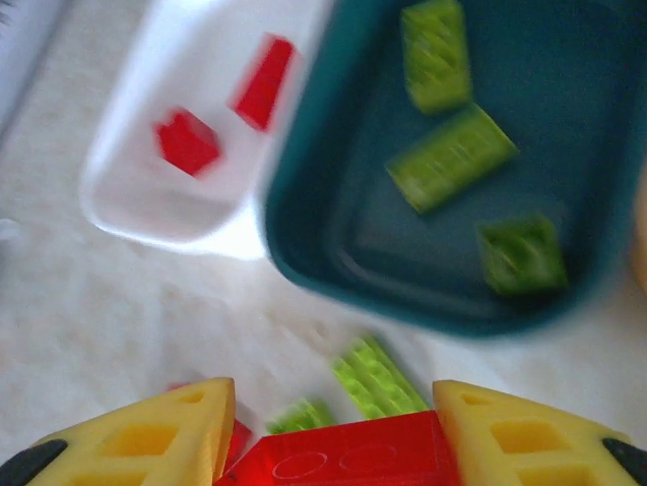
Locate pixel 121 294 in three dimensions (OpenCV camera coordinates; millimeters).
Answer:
(-171, 43, 335)

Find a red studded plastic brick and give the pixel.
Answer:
(343,458)

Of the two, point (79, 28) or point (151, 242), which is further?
point (79, 28)

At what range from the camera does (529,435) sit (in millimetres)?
70

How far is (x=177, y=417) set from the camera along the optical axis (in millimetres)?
71

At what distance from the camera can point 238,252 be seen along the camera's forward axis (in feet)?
0.889

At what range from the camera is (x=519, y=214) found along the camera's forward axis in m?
0.219

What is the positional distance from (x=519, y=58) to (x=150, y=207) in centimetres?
28.8

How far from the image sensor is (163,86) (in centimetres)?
33.2

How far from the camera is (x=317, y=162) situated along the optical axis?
9.59 inches

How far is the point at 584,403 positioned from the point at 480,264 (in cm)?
8.1

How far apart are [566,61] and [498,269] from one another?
0.446ft

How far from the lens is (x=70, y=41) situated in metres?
0.502

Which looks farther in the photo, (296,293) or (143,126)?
(143,126)

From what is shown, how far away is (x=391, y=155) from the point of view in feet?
0.858

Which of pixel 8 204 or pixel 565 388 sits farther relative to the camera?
pixel 8 204

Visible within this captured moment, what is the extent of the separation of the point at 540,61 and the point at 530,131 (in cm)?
4.7

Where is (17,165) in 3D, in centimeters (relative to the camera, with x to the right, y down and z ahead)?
(-36.3, -9.2, 46.9)
